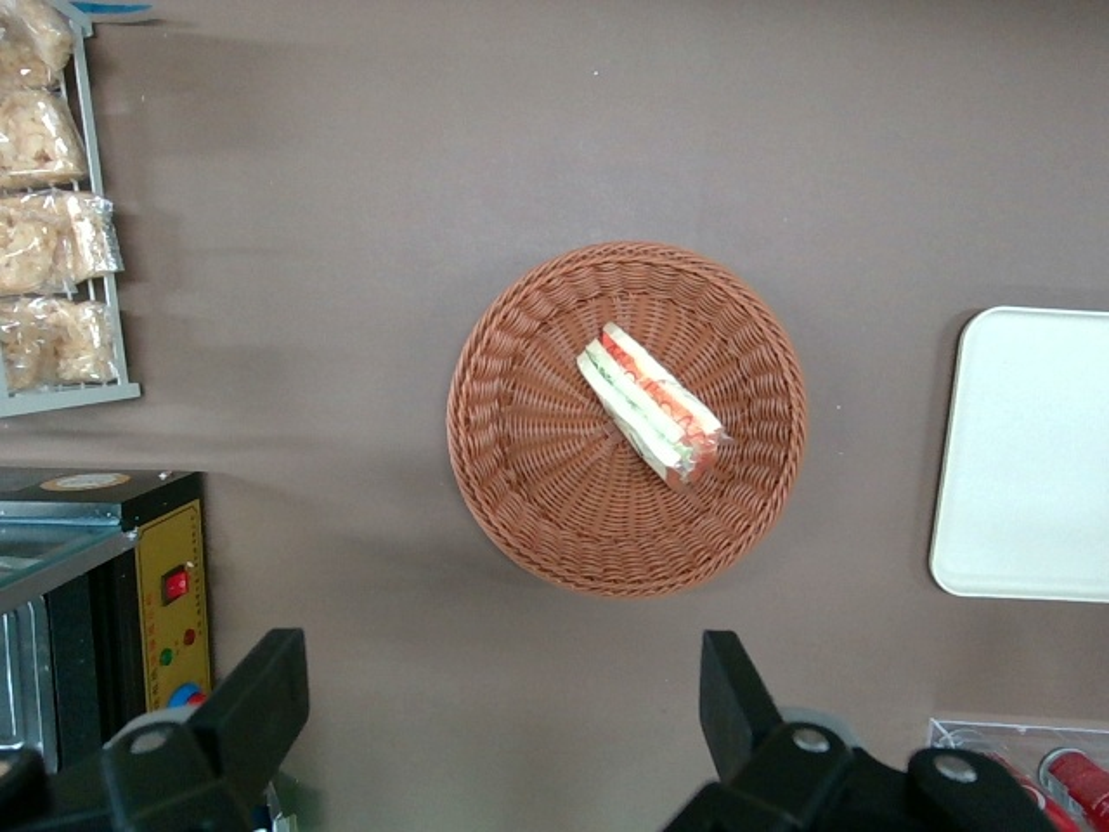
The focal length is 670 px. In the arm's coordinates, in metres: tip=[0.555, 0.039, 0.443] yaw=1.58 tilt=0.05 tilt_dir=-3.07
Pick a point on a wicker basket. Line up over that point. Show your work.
Wicker basket: pixel (520, 451)
Where the gripper would land: (544, 429)
Gap right in the image: about -0.021 m
Gap up in the image: about -0.019 m
Image right, in the arm's axes = (cos(yaw), sin(yaw)) = (cos(1.58), sin(1.58)) = (-0.009, 1.000)
Image up, in the arm's axes = (-sin(yaw), cos(yaw)) = (-1.000, -0.009)
Move = gap right * image right + gap up * image up = -0.021 * (-0.009, 1.000) + (-0.019) * (-1.000, -0.009) = (0.019, -0.021) m
New position = tip + move = (0.555, 0.039) + (0.019, -0.021) = (0.574, 0.018) m
Length of the move = sqrt(0.019^2 + (-0.021)^2) = 0.028 m
Already lined up (within 0.02 m)? 0.028 >= 0.02, so no
